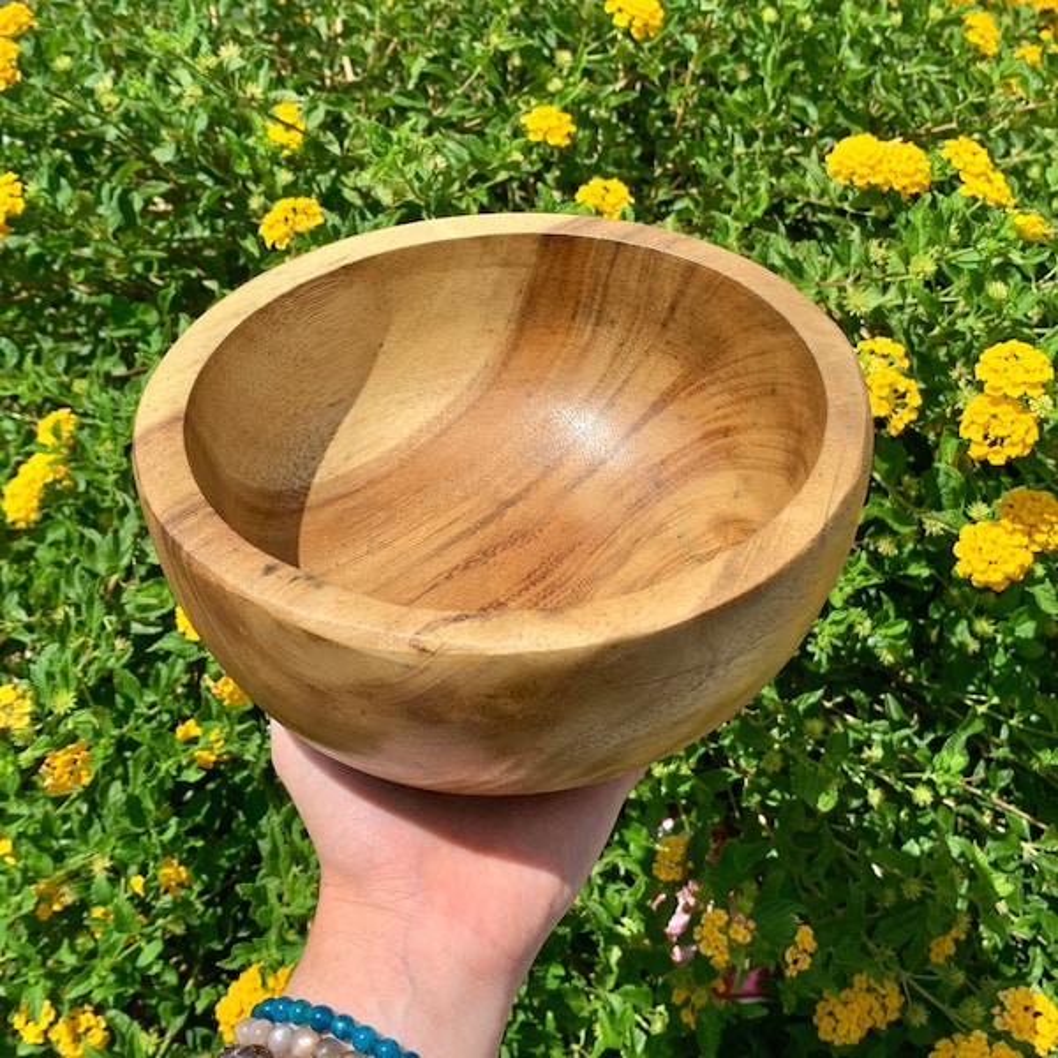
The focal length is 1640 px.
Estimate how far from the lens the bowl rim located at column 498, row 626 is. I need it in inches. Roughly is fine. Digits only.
19
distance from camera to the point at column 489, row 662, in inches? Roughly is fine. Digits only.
18
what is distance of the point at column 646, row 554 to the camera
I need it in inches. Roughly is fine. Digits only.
25
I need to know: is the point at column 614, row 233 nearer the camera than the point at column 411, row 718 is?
No.
